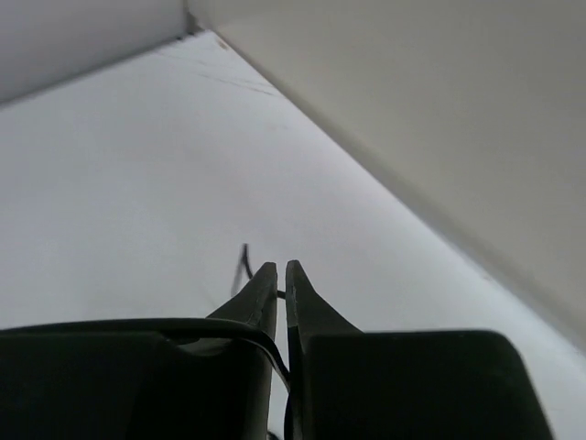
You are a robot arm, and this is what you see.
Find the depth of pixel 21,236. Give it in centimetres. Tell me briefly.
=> The range from the camera to pixel 21,236 is 46.7 cm.
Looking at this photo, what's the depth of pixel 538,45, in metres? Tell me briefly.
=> Looking through the camera, pixel 538,45 is about 0.313 m away.
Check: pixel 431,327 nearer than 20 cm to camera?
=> No.
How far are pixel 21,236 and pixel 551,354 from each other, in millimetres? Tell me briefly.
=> Measured in 3D, the distance from pixel 21,236 to pixel 551,354 is 681 mm.
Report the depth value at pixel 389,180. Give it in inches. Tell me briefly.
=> The estimated depth of pixel 389,180 from the camera is 21.8 in.
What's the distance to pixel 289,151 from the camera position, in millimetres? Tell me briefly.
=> Seen from the camera, pixel 289,151 lies at a depth of 573 mm.
